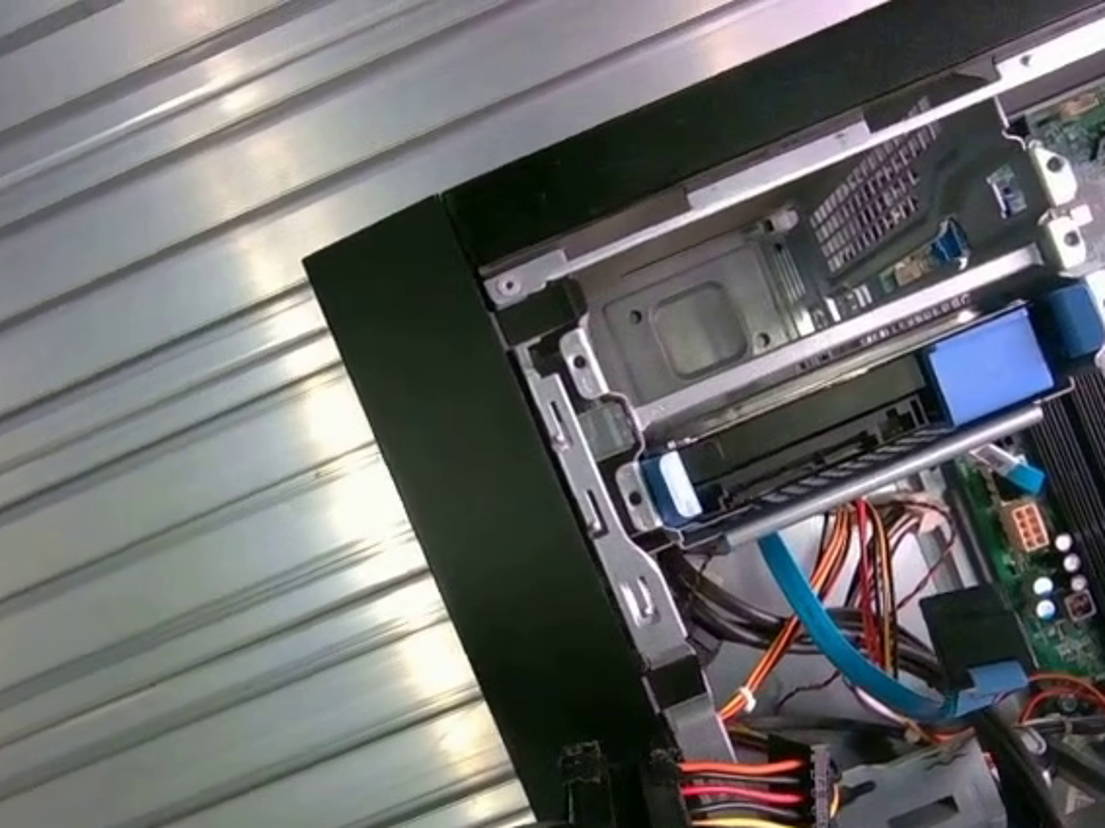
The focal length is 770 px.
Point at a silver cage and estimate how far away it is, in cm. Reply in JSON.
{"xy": [718, 322], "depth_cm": 34.6}
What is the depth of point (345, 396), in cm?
35.7
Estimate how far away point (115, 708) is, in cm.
36.3
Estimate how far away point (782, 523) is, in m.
0.202
